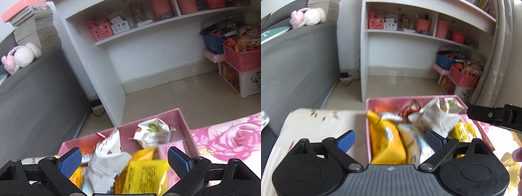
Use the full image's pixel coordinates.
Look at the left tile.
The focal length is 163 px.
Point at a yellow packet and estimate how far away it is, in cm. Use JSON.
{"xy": [144, 175], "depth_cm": 17.9}
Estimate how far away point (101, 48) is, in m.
0.923
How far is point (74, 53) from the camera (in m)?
1.001
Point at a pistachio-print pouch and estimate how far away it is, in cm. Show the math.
Position in the image: (153, 133)
Endpoints: (143, 148), (162, 120)
Size in pixels = sqrt((162 - 143)^2 + (148 - 120)^2) = 34 px
Actual size ≈ 5.3 cm
Distance from the camera = focal length * actual size / size in pixels = 163 * 5.3 / 34 = 25.4 cm
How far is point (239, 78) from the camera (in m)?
0.676
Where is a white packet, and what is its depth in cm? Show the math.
Position in the image: (106, 169)
Endpoints: (93, 153), (122, 171)
Size in pixels = sqrt((122 - 93)^2 + (171 - 153)^2) = 34 px
Actual size ≈ 4.3 cm
Distance from the camera = focal length * actual size / size in pixels = 163 * 4.3 / 34 = 20.6 cm
